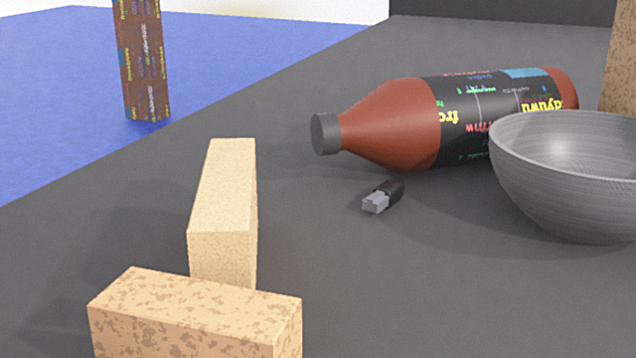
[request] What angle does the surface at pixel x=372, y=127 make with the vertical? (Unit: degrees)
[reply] 20
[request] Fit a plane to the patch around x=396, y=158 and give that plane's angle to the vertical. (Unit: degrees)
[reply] 27
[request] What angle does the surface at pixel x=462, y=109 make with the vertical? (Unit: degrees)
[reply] 31
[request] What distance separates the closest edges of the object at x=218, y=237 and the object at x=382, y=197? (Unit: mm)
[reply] 67
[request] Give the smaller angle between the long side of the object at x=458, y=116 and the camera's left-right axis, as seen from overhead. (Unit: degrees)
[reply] 19
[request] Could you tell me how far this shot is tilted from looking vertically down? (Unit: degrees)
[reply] 67
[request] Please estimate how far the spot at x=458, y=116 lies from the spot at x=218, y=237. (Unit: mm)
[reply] 234
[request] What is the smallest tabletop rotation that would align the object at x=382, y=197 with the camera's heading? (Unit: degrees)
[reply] 34
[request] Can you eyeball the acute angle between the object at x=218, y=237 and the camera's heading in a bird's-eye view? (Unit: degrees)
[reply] 4
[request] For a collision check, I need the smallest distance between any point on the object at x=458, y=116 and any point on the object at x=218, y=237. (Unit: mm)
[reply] 70
